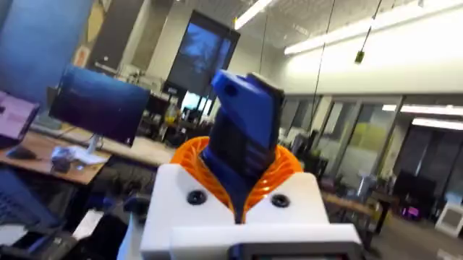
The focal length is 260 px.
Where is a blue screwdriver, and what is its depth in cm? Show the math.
Location: (242, 141)
Edge pixels: (209, 142), (274, 152)
Span in the image = √((274 - 209)² + (152 - 142)²) = 66 px
True span ≈ 4.0 cm
Depth = focal length × true span / span in the image = 260 × 4.0 / 66 = 15.8 cm
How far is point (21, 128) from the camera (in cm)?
143.5
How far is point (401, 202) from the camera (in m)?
5.84
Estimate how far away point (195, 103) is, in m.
6.92
